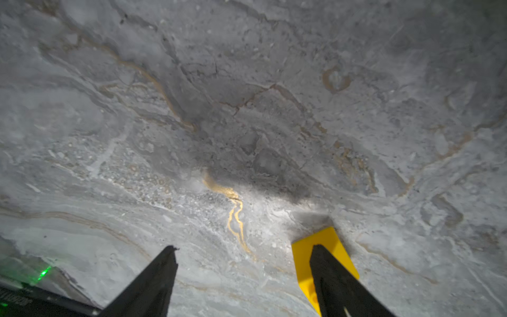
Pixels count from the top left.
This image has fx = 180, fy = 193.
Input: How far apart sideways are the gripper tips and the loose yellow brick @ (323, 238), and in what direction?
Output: Should be 0.051 metres right.
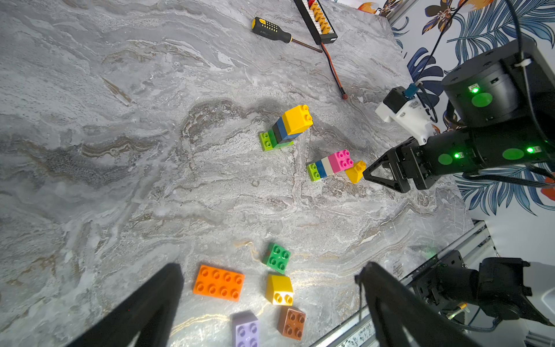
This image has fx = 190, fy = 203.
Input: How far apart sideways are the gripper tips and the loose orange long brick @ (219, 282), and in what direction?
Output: Should be 0.073 metres left.
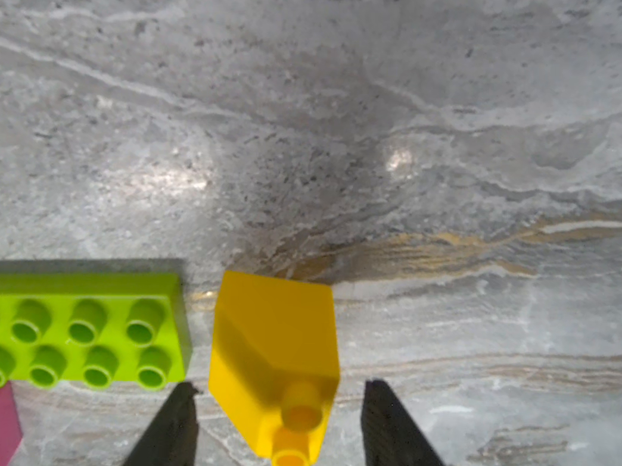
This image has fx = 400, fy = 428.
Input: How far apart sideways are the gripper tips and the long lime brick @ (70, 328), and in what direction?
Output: Should be 0.059 metres left.
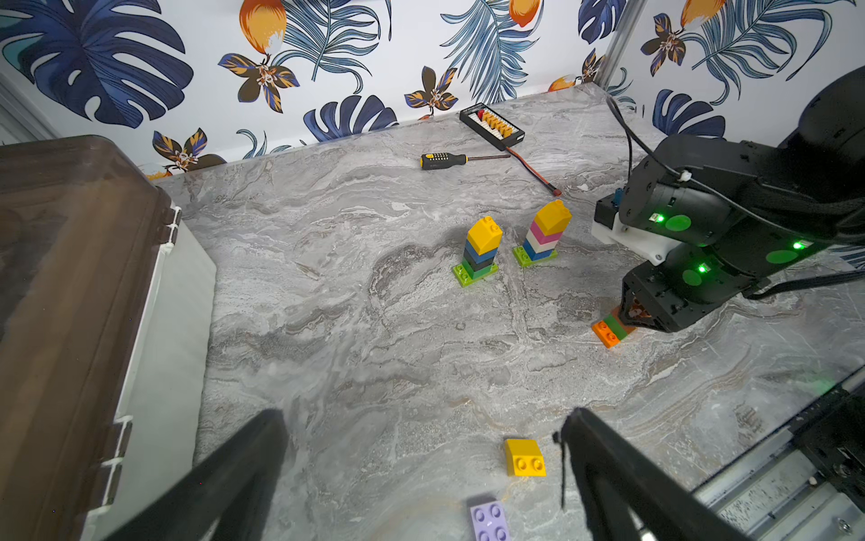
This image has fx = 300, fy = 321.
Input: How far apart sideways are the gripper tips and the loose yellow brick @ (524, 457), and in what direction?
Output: Should be 0.101 metres right.
